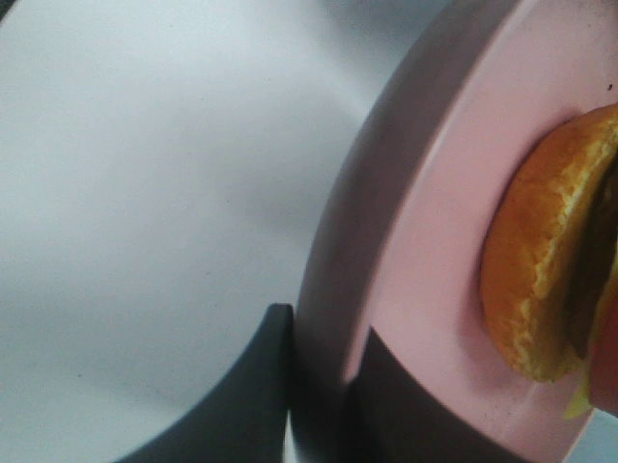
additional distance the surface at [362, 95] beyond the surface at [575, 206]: 18 cm
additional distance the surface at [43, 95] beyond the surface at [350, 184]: 12 cm
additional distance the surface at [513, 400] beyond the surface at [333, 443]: 10 cm
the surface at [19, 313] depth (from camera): 23 cm
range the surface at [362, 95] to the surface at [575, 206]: 20 cm
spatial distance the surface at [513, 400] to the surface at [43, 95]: 23 cm
